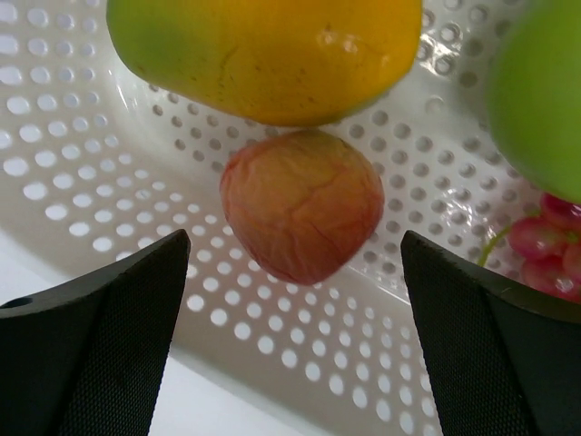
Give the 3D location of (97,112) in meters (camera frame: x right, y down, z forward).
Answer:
(-0.103, -0.057, 0.184)

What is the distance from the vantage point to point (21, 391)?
2.47 inches

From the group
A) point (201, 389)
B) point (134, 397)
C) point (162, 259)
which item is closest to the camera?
point (134, 397)

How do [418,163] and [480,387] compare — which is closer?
[480,387]

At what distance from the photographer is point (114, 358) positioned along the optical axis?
0.093 meters

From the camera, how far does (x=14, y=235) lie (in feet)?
0.462

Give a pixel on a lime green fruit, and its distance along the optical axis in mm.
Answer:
(540, 101), 106 mm

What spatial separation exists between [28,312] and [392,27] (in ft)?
0.394

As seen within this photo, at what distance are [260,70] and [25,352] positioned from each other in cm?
9.4

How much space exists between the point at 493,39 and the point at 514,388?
5.19 inches

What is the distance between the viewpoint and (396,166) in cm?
17.0

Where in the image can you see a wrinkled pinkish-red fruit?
(301,205)

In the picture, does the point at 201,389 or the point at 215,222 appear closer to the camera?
the point at 215,222

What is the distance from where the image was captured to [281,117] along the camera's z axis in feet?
0.411

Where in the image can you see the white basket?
(92, 163)

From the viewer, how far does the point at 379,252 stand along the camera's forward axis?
0.190 m

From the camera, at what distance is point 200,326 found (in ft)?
0.498

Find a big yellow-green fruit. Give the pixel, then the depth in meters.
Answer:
[272,50], 0.108 meters

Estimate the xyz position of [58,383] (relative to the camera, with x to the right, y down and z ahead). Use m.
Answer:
(-0.048, 0.033, 0.071)

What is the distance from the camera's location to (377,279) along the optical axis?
0.648 feet

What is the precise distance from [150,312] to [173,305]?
0.069 feet
